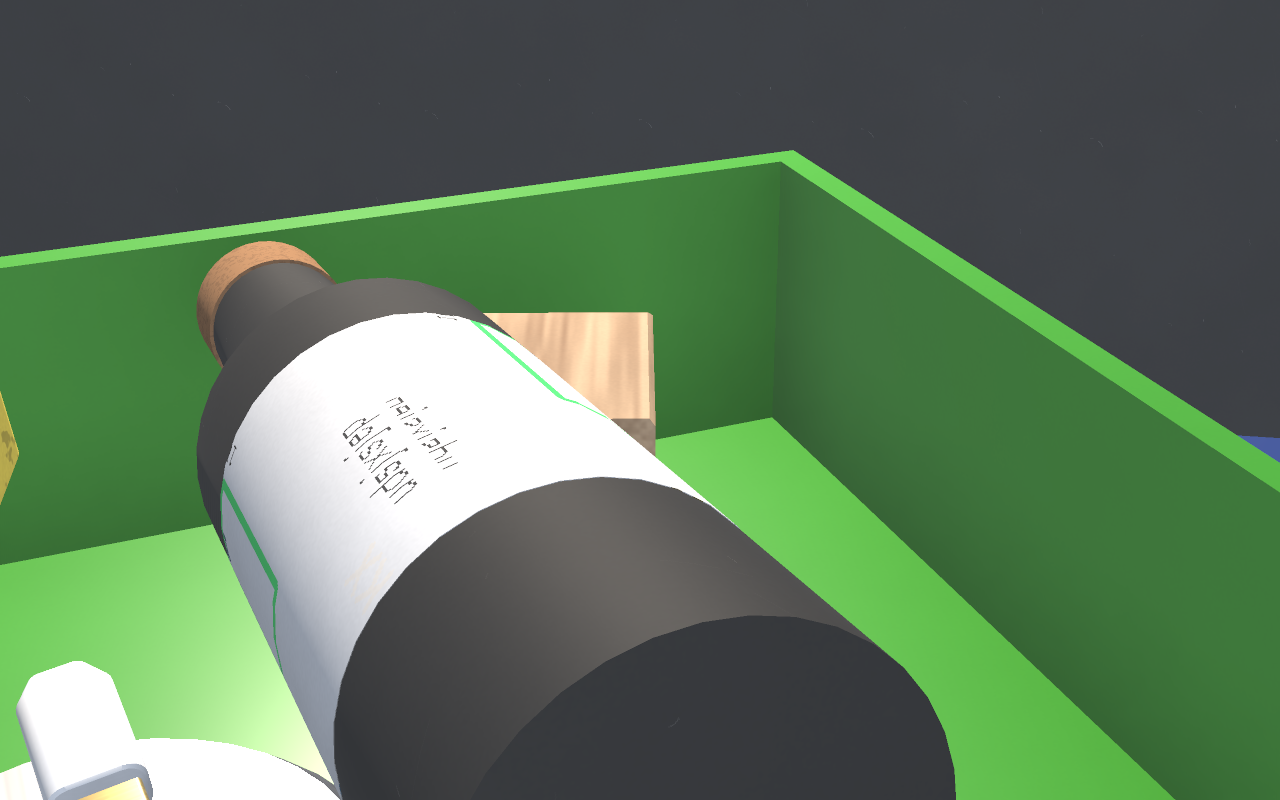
Which is farther from the spot the photo was taken from, point <470, 278> or the bottle at <513, 572>?

Point <470, 278>.

Could you work out the distance between the bottle at <513, 572> and point <110, 457> (cm)?

23.9 centimetres.

how far point <470, 278> from point <766, 762>
Answer in cm.

25.3 centimetres.

Does the camera see point <1155, 249> from a shorter distance than point <766, 762>?

No.

